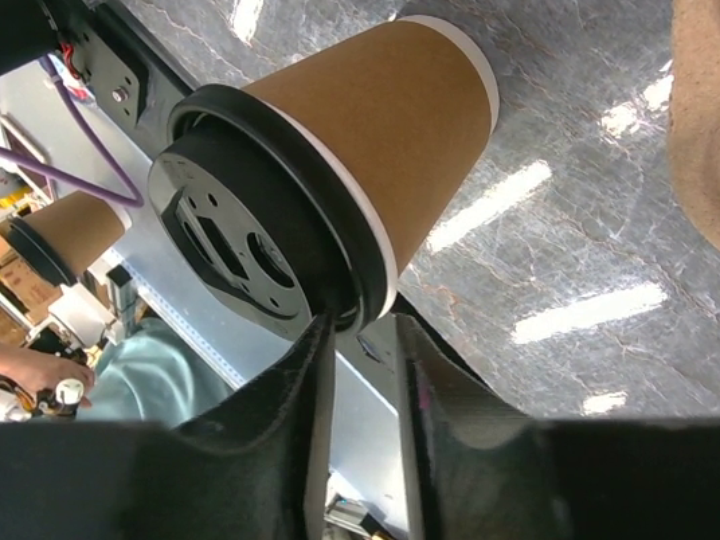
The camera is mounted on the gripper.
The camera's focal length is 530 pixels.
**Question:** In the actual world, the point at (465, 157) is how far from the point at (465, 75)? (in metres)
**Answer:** 0.028 meters

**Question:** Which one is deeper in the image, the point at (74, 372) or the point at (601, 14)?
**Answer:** the point at (74, 372)

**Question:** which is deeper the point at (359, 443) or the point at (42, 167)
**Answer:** the point at (359, 443)

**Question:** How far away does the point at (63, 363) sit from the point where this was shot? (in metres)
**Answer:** 0.989 meters

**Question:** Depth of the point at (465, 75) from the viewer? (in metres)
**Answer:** 0.174 meters

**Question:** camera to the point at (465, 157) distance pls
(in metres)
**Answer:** 0.176 meters

